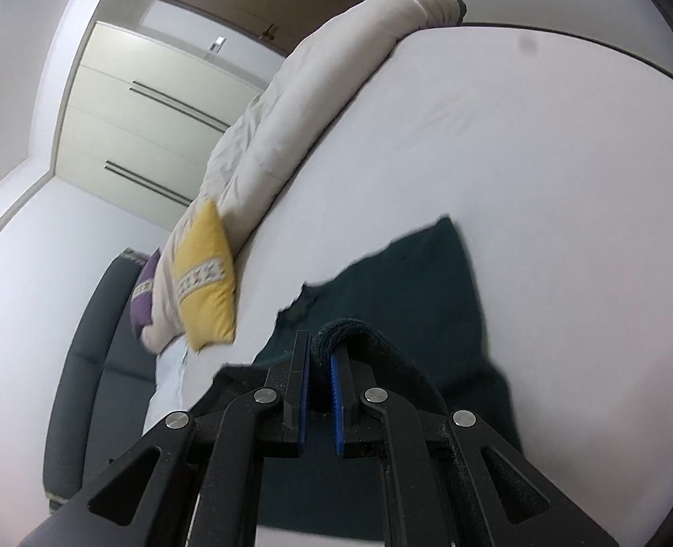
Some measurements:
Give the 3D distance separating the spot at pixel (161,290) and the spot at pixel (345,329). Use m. 1.414
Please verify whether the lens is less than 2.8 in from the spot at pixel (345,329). no
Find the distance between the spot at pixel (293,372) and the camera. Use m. 0.093
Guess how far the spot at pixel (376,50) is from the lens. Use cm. 51.4
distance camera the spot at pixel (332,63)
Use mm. 551
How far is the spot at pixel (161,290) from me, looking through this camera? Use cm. 122.8
